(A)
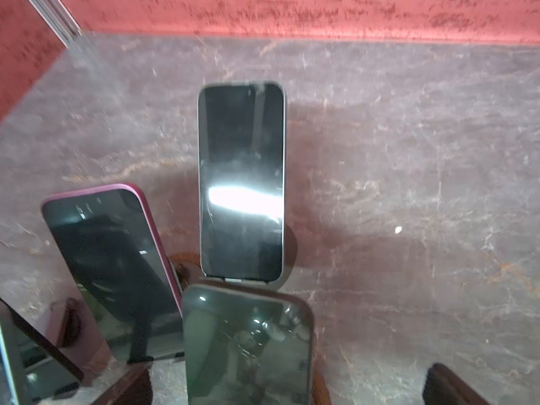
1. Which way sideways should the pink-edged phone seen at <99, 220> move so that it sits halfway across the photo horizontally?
right
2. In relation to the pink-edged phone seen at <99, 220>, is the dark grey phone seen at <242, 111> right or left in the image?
right
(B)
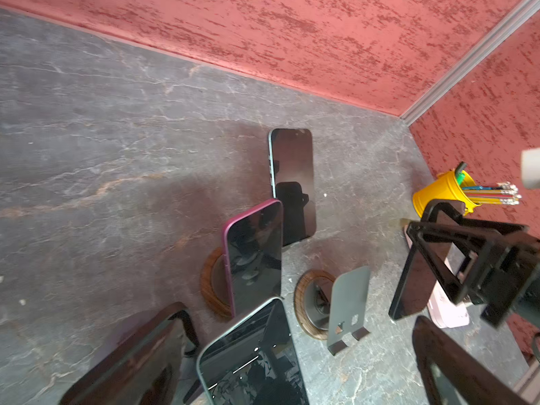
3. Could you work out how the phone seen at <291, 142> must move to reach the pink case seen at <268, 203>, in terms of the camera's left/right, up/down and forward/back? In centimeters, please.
left by 2, down by 7 and back by 7
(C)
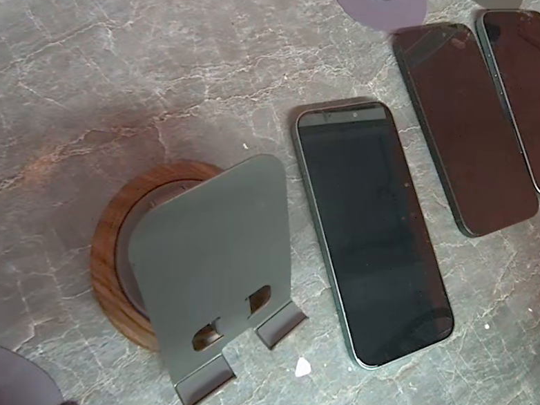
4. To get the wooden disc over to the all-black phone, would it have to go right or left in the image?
right
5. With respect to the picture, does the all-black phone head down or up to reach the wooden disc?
down
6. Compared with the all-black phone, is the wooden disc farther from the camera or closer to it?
closer
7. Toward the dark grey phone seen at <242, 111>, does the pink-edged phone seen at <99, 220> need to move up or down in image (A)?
up
